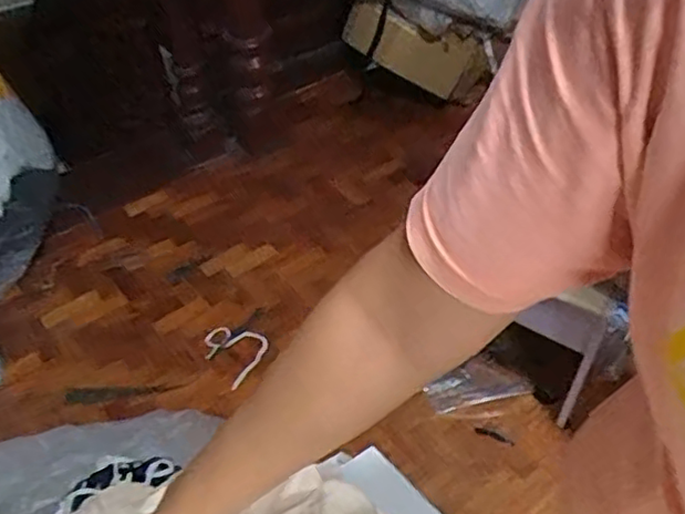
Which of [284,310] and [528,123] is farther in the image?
[284,310]

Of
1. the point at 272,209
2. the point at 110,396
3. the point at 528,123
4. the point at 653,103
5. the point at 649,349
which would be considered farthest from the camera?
the point at 272,209

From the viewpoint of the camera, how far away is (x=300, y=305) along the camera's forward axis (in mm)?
1673

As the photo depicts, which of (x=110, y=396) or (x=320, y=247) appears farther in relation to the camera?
(x=320, y=247)

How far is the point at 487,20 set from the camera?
202.4 cm

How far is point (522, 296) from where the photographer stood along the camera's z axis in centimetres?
32.0

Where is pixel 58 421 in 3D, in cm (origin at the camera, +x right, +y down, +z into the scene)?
(-60.5, 35.1, 147.5)

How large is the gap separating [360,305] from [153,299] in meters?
1.389

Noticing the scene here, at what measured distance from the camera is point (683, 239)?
9.63 inches

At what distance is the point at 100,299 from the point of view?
168.2 centimetres

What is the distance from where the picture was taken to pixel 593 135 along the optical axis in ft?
0.814

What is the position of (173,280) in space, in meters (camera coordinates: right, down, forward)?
(-0.424, 0.060, 1.719)

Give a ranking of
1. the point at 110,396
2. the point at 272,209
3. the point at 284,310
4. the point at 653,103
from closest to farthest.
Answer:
the point at 653,103, the point at 110,396, the point at 284,310, the point at 272,209

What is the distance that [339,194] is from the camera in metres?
1.973

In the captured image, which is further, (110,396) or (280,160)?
(280,160)

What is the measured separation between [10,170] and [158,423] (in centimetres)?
73.6

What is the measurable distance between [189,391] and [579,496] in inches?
43.83

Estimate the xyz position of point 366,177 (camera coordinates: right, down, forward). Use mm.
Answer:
(74, -238, 2020)

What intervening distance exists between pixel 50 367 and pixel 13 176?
45.3 cm

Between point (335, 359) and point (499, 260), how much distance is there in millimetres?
122

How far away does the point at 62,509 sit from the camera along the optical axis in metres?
1.063

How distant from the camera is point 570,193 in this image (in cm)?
26.8

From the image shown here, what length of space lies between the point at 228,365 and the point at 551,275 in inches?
51.19
